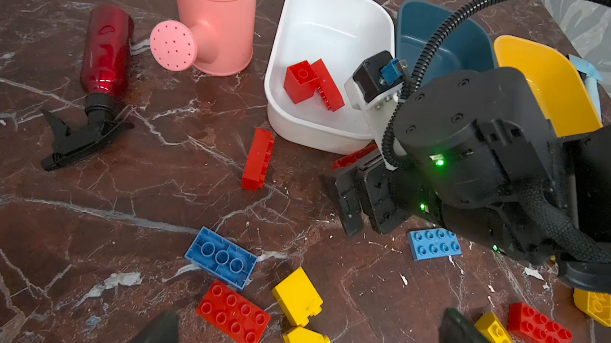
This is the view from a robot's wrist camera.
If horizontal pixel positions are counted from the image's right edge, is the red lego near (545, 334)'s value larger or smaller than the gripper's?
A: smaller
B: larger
A
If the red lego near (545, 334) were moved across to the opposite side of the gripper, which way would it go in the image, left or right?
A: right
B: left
B
